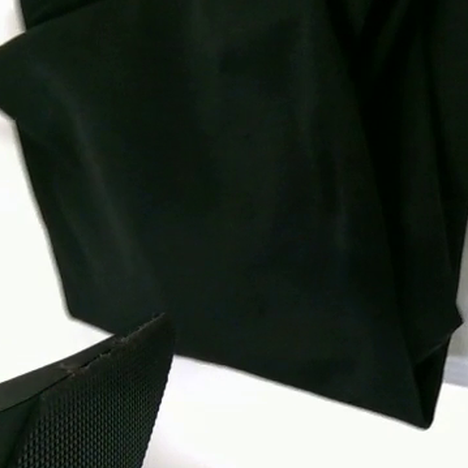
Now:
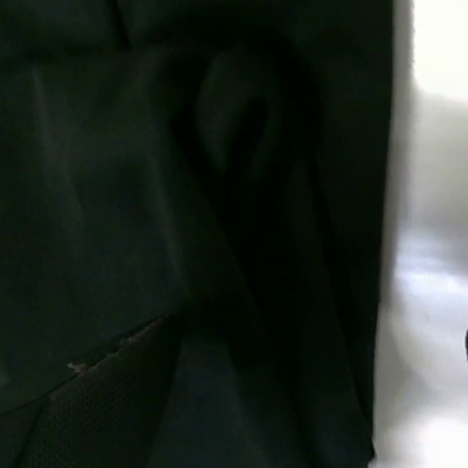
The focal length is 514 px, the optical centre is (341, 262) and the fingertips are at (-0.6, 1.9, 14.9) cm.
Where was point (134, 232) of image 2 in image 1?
[273, 103]
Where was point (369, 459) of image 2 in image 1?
[454, 329]
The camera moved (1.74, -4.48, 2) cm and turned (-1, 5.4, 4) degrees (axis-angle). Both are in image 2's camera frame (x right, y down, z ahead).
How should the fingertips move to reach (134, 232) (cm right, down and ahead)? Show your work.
Match in image 1: (273, 103)
Lens distortion: small
With the camera's turn undone = (273, 103) rotated by (1, -5.4, -4) degrees = (211, 97)
Parallax in y = 97 − 232 = -135 px
Pixels from centre = 97 − 262 = -165 px
Depth = (focal length × move down − pixels from centre × move ahead) ÷ parallax = (514 × (-4.48) − (-165) × 2) ÷ (-135) = (-2302.72 − (-330)) ÷ (-135) = -1972.72 ÷ (-135) = 14.6 cm
Right of the camera = (x − centre x) × depth ÷ focal length = (134 − 341) × 14.6 ÷ 514 = -5.9 cm
Down from the camera = (y − centre y) × depth ÷ focal length = (232 − 262) × 14.6 ÷ 514 = -0.9 cm
From the fingertips = (right, down, depth) − fingertips = (-5.9, -0.9, 14.6) − (-0.6, 1.9, 14.9) = (-5.3, -2.8, -0.3) cm
Between the fingers? no
